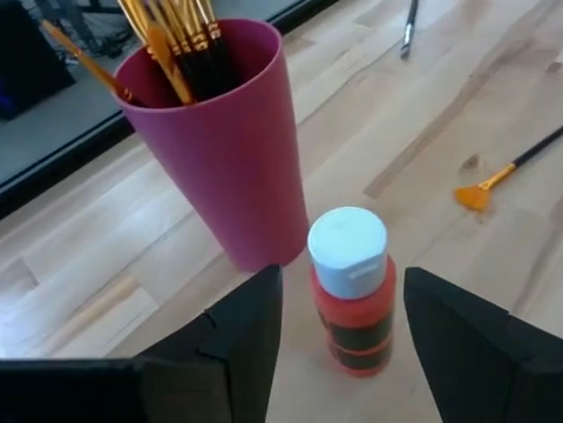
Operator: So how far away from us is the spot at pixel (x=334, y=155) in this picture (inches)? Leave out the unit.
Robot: 12
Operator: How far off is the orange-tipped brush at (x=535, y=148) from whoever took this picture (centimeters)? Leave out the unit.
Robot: 26
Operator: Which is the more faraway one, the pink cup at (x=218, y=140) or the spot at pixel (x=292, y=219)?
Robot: spot at pixel (x=292, y=219)
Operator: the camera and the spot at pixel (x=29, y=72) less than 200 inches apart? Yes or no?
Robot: Yes.
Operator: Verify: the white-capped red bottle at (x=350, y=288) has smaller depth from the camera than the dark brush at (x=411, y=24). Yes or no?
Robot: Yes.
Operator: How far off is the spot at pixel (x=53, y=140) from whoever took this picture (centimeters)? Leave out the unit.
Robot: 208
